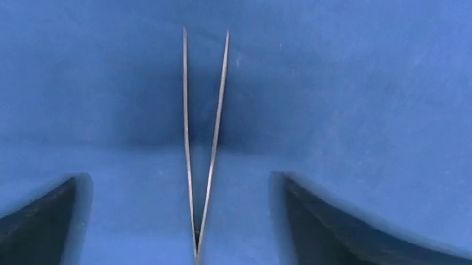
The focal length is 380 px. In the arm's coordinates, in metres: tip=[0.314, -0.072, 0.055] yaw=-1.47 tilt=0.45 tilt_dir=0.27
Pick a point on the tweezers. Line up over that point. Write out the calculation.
Tweezers: at (196, 232)
Going straight down, the gripper lands at: (189, 139)
Gap right in the picture ~ 0.004 m
Gap up in the picture ~ -0.055 m
Picture right, in the arm's axes = (cos(yaw), sin(yaw)) = (cos(-1.47), sin(-1.47)) = (0.101, -0.995)
Picture up, in the arm's axes = (-sin(yaw), cos(yaw)) = (0.995, 0.101)
Move = gap right * picture right + gap up * picture up = 0.004 * (0.101, -0.995) + (-0.055) * (0.995, 0.101) = (-0.054, -0.010) m
New position = tip + move = (0.314, -0.072) + (-0.054, -0.010) = (0.260, -0.082) m
Length of the move = sqrt((-0.054)**2 + (-0.010)**2) = 0.055 m
Lined up before the move (within 0.02 m)? 0.055 >= 0.02, so no
